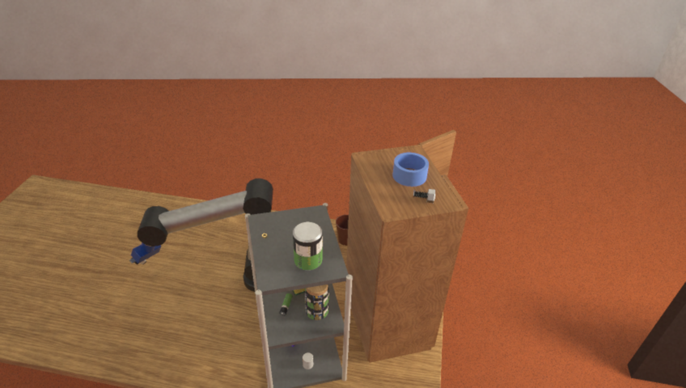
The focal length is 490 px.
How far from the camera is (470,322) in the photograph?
100.37 inches

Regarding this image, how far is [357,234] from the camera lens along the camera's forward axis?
4.962ft

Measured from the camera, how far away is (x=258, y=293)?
1.213 meters

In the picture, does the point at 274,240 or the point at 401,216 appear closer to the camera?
the point at 401,216

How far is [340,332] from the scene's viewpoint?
1410 mm

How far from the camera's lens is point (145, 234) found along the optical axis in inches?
62.54

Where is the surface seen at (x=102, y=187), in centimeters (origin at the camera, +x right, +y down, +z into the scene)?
(-112.7, -3.2, 229.5)

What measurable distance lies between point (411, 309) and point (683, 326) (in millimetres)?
1354

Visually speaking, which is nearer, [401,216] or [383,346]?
[401,216]

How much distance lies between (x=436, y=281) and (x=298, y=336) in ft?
1.400

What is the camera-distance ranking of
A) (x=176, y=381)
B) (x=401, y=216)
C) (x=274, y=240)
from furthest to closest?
(x=176, y=381), (x=274, y=240), (x=401, y=216)

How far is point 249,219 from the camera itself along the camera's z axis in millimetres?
1423

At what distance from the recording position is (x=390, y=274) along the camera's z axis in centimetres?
135.6

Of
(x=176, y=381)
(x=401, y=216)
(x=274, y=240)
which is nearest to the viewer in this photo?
(x=401, y=216)

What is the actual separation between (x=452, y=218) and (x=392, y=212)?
0.526 ft

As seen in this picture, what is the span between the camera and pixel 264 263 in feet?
4.241

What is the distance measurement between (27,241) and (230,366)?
108.0cm

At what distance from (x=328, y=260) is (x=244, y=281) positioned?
63.9 centimetres

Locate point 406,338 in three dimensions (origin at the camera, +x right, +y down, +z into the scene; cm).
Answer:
(20.5, 46.5, 158.0)

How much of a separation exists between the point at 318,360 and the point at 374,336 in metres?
0.217

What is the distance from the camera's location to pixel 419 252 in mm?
1329

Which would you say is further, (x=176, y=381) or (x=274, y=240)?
(x=176, y=381)

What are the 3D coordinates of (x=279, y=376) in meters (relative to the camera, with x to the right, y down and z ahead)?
(-0.202, 0.579, 1.556)
